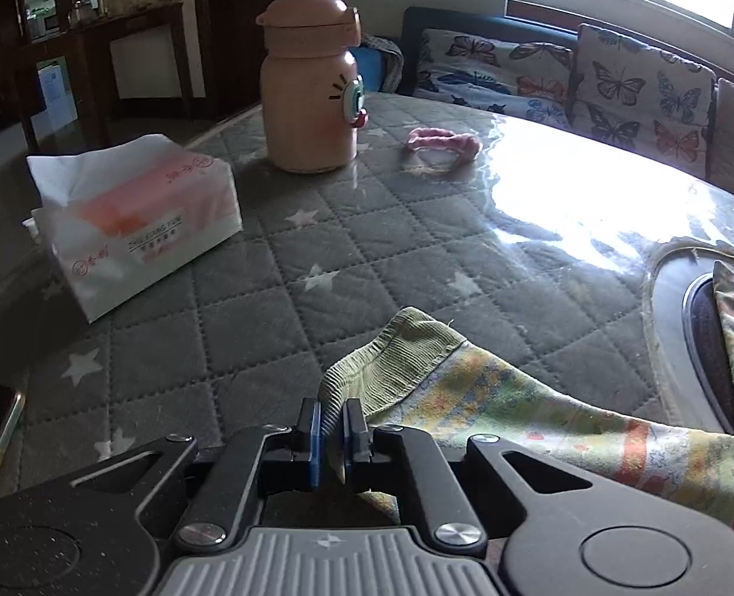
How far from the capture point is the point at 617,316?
0.795ft

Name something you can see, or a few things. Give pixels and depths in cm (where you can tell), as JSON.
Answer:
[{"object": "pink hair tie", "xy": [440, 142]}, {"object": "quilted grey table", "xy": [328, 242], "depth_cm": 28.5}, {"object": "pink bottle", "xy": [310, 83], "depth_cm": 30.6}, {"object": "tissue pack", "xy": [134, 219], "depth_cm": 21.6}]

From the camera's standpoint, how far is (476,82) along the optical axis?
1.422m

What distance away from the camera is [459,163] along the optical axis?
15.25 inches

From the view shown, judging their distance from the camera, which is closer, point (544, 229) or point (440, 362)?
point (440, 362)

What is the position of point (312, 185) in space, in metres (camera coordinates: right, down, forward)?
(-0.043, -0.091, 0.344)

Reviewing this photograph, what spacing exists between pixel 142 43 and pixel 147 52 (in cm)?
7.4

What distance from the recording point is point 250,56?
2163 mm

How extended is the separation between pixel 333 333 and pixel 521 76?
1.583 metres

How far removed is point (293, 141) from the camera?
1.106 ft

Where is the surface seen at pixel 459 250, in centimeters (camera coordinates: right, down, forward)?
(6.1, -3.1, 28.4)

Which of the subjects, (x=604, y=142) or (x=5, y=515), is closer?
(x=5, y=515)

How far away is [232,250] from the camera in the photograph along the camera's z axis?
0.277 metres

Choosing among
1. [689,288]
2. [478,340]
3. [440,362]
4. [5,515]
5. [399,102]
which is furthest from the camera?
[399,102]

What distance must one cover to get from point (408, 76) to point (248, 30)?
1.167 meters

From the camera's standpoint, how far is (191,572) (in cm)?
4.8

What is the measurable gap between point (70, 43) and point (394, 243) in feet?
6.928

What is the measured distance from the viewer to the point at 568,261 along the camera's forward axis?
28.1cm
